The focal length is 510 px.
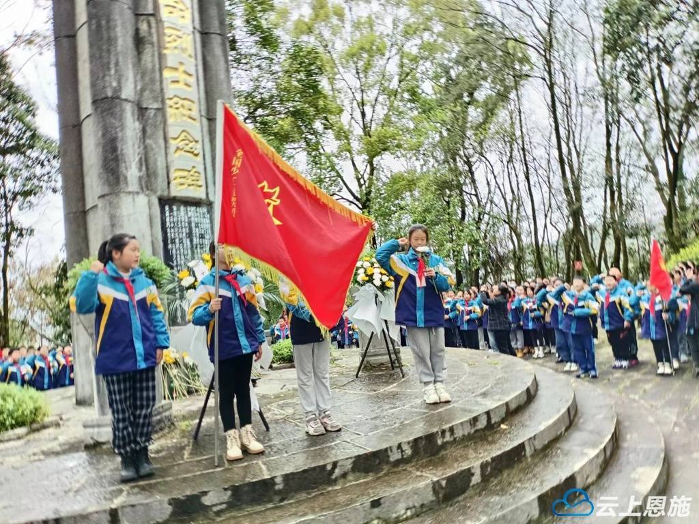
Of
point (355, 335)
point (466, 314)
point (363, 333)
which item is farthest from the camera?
point (355, 335)

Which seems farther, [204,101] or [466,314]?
[466,314]

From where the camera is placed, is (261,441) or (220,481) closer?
(220,481)

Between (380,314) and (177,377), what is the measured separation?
2.88 m

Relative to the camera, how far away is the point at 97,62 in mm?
7191

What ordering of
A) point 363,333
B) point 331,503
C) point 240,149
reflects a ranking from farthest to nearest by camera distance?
point 363,333 → point 240,149 → point 331,503

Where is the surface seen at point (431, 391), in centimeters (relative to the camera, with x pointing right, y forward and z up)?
(81, 509, -129)

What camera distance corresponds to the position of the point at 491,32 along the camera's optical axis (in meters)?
17.0

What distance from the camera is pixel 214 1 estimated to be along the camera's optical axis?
874cm

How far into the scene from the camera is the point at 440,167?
898 inches

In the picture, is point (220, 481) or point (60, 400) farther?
point (60, 400)

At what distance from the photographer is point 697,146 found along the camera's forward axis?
14.9 m

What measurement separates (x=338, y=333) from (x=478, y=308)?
8.39 meters

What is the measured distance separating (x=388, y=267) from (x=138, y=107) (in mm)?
4695

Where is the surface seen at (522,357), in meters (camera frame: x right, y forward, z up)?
(4.24, 12.59, -2.33)

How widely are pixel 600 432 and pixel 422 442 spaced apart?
197cm

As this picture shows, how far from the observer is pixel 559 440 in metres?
4.68

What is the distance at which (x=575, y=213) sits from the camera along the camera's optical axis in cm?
1645

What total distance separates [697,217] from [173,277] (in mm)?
14654

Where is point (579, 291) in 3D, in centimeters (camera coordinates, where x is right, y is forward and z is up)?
(398, 891, -52)

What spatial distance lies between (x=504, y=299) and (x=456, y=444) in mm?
8890

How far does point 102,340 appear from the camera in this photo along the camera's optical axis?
364 centimetres

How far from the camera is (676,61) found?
1339 cm
